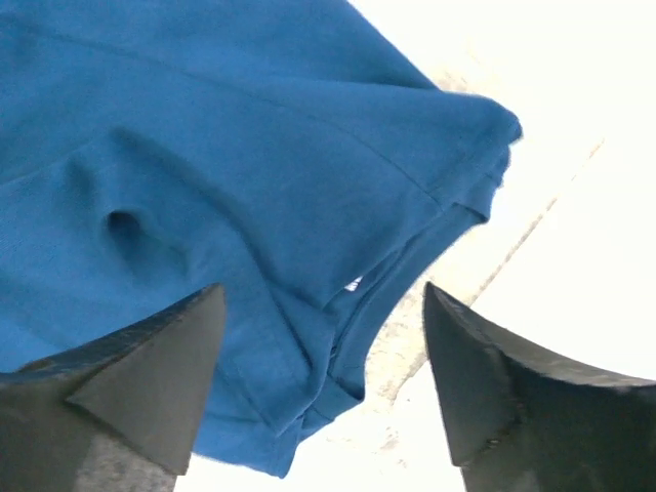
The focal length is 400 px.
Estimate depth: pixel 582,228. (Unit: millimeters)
309 millimeters

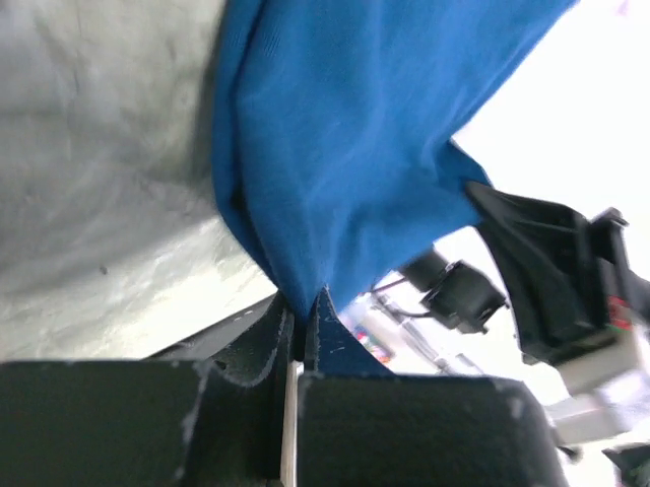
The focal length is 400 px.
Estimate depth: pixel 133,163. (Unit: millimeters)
106 millimeters

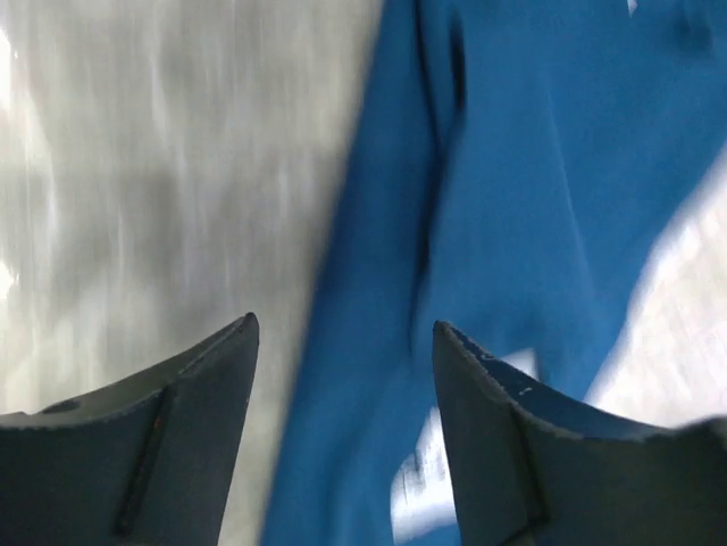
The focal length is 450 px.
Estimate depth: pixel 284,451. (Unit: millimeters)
196 millimeters

